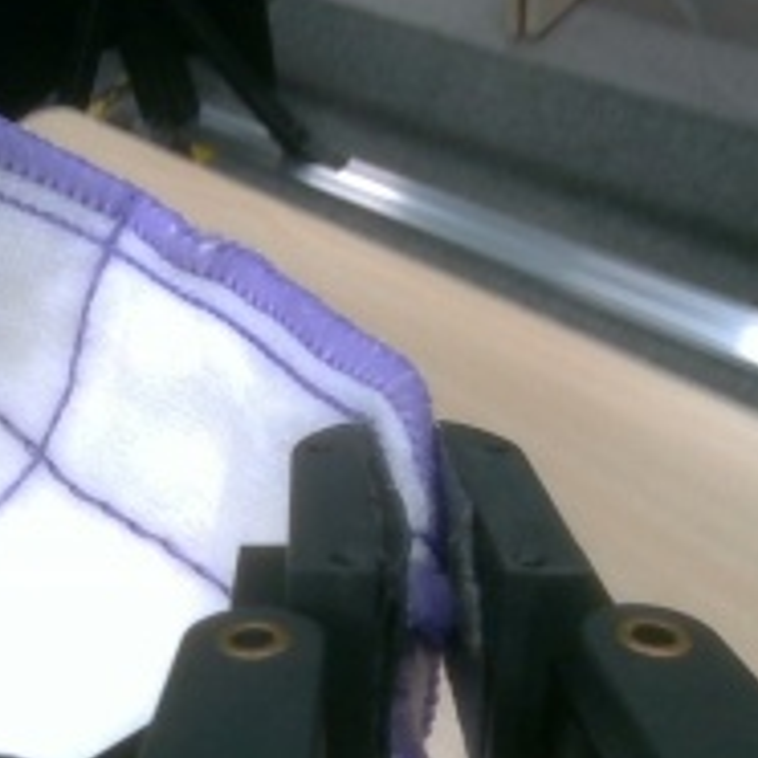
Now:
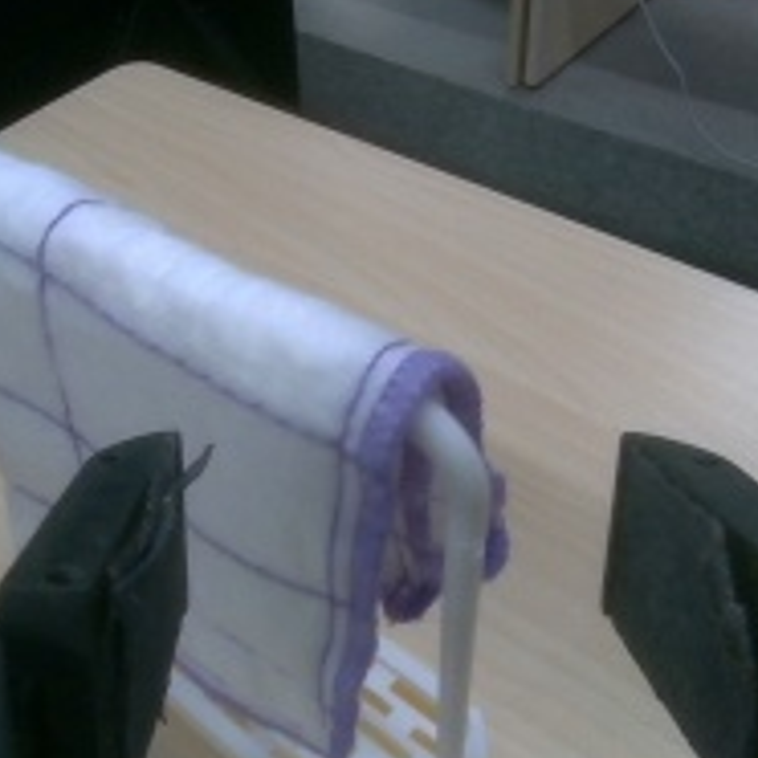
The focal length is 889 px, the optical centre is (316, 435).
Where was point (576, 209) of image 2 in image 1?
[583, 176]
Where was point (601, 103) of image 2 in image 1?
[608, 52]
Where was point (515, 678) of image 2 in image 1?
out of view
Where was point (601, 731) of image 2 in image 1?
out of view
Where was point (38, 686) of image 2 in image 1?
on the gripper
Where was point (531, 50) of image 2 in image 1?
out of view
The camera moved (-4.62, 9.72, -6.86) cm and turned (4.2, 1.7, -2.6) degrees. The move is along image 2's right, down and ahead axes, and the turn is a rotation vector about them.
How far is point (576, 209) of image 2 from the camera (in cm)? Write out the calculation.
Same point in image 1: (583, 176)
Lens distortion: small
With the camera's turn undone = (583, 176) rotated by (-4.2, -1.7, 2.6) degrees = (560, 259)
Disparity in y = 259 - 209 = 50 px
Pixels from centre = 259 - 435 = -176 px
Depth = (focal length · move down - pixels from centre · move ahead) / disparity = (889 · 9.72 - (-176) · (-6.86)) / 50 = (8641.08 - 1207.36) / 50 = 7433.72 / 50 = 148.7 cm
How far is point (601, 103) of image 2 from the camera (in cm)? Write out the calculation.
Same point in image 1: (608, 52)
Lens distortion: small
With the camera's turn undone = (608, 52) rotated by (-4.2, -1.7, 2.6) degrees = (586, 143)
Disparity in y = 143 - 103 = 40 px
Pixels from centre = 143 - 435 = -292 px
Depth = (focal length · move down - pixels from centre · move ahead) / disparity = (889 · 9.72 - (-292) · (-6.86)) / 40 = (8641.08 - 2003.12) / 40 = 6637.96 / 40 = 165.9 cm
